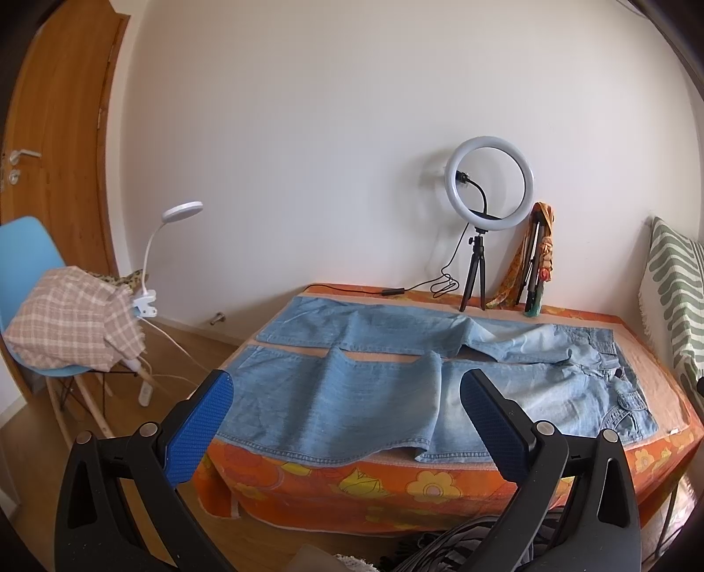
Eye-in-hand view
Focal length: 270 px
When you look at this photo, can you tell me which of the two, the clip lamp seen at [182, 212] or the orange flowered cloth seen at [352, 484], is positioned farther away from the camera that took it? the clip lamp
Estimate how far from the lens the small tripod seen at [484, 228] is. 62.0 centimetres
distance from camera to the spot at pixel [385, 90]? 60.8 centimetres
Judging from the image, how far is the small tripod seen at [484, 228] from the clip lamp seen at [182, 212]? 69.7 centimetres
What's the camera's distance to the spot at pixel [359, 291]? 82.4 centimetres
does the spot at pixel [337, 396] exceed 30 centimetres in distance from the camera yes
